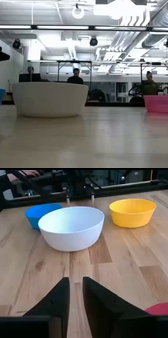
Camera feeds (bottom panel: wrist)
The distance from the camera to the white bowl near (71, 226) comes out to 17.1 in.
